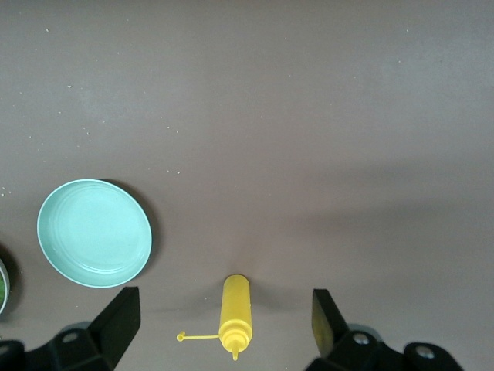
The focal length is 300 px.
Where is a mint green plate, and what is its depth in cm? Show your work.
Pixel: (95, 239)
Endpoints: (38, 233), (150, 233)
Size in the image = 150 - 38 = 112 px
Physical size ≈ 19.7 cm
Depth = focal length × physical size / size in the image = 300 × 19.7 / 112 = 52.8 cm
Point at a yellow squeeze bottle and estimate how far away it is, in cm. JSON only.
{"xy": [235, 318], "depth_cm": 42.2}
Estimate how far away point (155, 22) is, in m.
0.46
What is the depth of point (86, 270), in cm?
54.3
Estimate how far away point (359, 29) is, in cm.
46.1
